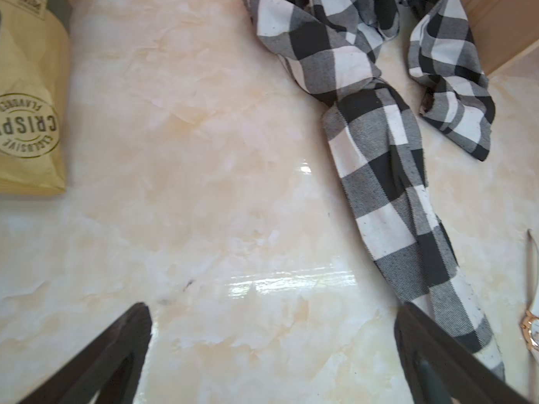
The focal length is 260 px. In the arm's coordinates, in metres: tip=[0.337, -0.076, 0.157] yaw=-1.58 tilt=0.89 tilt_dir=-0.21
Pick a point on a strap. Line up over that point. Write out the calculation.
Strap: pixel (536, 306)
Where the gripper would land: (237, 297)
Gap right in the picture ≈ 0.342 m
Gap up in the picture ≈ -0.012 m
Picture right, in the arm's axes = (cos(yaw), sin(yaw)) = (cos(-1.58), sin(-1.58)) = (-0.009, -1.000)
Picture up, in the arm's axes = (-sin(yaw), cos(yaw)) = (1.000, -0.009)
Move = gap right × picture right + gap up × picture up = 0.342 × (-0.009, -1.000) + (-0.012) × (1.000, -0.009) = (-0.015, -0.342) m
New position = tip + move = (0.337, -0.076) + (-0.015, -0.342) = (0.322, -0.418) m
Length of the move = √((-0.015)² + (-0.342)²) = 0.342 m
Lined up to begin with (within 0.02 m)? 0.342 ≥ 0.02, so no
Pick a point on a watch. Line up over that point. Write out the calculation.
Watch: pixel (536, 333)
Where the gripper would land: (237, 297)
Gap right in the picture ≈ 0.331 m
Gap up in the picture ≈ -0.037 m
Picture right, in the arm's axes = (cos(yaw), sin(yaw)) = (cos(-1.58), sin(-1.58)) = (-0.009, -1.000)
Picture up, in the arm's axes = (-sin(yaw), cos(yaw)) = (1.000, -0.009)
Move = gap right × picture right + gap up × picture up = 0.331 × (-0.009, -1.000) + (-0.037) × (1.000, -0.009) = (-0.040, -0.331) m
New position = tip + move = (0.337, -0.076) + (-0.040, -0.331) = (0.297, -0.407) m
Length of the move = √((-0.040)² + (-0.331)²) = 0.333 m
Lined up to begin with (within 0.02 m)? 0.333 ≥ 0.02, so no
